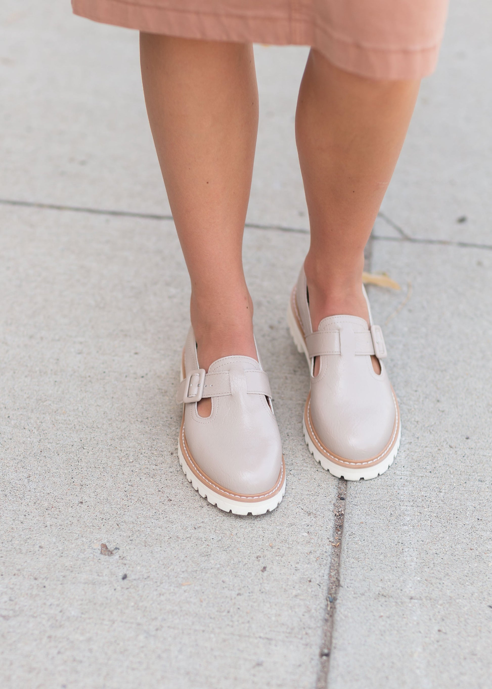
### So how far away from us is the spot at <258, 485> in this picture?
0.834 m

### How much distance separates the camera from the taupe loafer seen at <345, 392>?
0.882 m

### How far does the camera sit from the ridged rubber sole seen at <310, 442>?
0.902 m

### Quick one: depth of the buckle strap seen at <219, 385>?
0.874 m

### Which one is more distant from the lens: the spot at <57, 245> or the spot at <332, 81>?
the spot at <57, 245>

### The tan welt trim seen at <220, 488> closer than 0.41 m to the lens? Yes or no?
no

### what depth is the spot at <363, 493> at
0.871 m

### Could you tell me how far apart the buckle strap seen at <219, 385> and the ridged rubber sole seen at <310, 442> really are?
0.116 m

